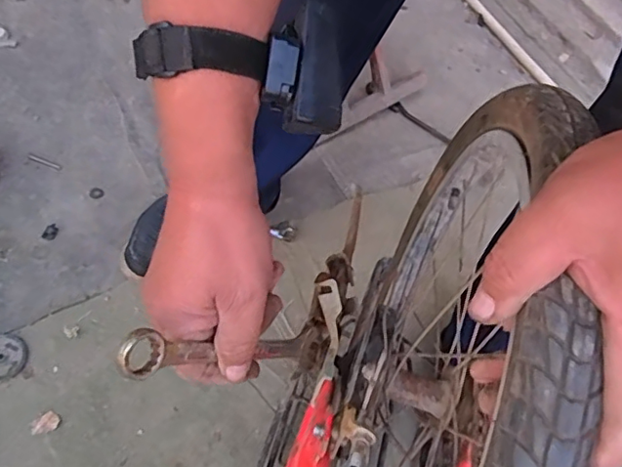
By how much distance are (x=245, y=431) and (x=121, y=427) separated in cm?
15.2

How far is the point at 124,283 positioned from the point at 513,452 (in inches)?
25.81

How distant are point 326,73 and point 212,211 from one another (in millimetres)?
99

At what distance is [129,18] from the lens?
1088mm

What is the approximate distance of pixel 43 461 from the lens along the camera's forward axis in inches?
25.34

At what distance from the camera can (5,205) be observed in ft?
2.637

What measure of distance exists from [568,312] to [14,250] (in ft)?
2.457

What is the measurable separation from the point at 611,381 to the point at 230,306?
0.599 ft

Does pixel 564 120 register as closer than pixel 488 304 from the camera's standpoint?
No

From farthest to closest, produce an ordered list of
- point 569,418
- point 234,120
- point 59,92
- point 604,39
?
point 604,39
point 59,92
point 234,120
point 569,418

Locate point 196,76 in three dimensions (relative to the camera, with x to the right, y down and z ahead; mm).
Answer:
(-59, -80, 286)

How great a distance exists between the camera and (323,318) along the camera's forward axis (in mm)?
447

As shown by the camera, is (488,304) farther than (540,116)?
No

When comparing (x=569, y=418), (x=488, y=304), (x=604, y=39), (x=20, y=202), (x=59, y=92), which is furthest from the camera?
(x=604, y=39)

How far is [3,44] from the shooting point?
38.76 inches

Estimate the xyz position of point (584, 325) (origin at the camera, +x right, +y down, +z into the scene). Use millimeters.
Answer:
(108, 36, 225)

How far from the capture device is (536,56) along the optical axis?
4.091ft

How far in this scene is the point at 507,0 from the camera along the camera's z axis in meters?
1.267

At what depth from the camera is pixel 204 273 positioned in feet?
0.995

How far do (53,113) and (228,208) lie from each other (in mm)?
733

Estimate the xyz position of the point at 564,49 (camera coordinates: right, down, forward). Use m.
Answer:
(0.555, -0.403, 1.245)

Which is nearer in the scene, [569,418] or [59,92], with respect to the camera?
[569,418]

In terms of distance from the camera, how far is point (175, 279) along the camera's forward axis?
31.0 cm
